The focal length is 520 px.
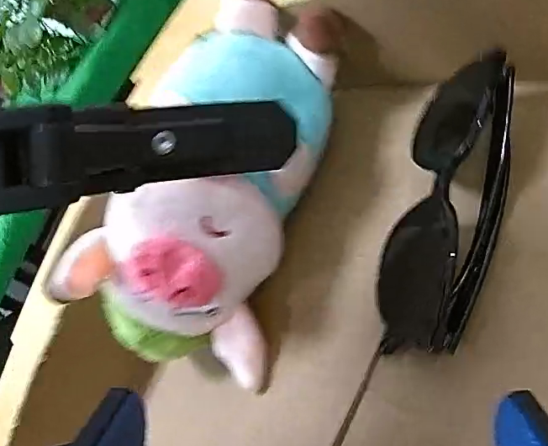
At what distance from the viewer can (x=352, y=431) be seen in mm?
189

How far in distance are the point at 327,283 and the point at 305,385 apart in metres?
0.048

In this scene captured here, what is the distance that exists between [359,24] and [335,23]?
0.047 feet

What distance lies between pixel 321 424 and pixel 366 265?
0.071 meters

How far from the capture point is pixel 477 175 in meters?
0.200

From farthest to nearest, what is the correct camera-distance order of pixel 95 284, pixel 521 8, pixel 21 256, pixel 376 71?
pixel 21 256, pixel 376 71, pixel 95 284, pixel 521 8

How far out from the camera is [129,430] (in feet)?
0.329

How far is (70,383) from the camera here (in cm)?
27.0

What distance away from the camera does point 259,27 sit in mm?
222

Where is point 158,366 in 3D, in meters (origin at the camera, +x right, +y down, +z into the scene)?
(-0.070, 0.085, 0.296)

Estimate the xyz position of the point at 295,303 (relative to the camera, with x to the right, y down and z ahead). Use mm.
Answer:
(10, 38, 243)

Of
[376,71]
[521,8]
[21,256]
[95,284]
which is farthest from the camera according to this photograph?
[21,256]

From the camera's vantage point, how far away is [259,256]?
0.668ft

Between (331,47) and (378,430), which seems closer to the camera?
(378,430)

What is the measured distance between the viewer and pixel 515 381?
15.5cm

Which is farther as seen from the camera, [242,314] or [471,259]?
[242,314]

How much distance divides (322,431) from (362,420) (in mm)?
20

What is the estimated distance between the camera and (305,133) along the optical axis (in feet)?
0.703

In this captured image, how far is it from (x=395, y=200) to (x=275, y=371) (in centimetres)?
9.6

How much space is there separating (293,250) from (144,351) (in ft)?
0.293

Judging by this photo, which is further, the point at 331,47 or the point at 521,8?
the point at 331,47

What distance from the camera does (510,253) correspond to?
17.9 centimetres

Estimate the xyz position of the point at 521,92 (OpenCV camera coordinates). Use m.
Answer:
(0.111, -0.061, 0.210)
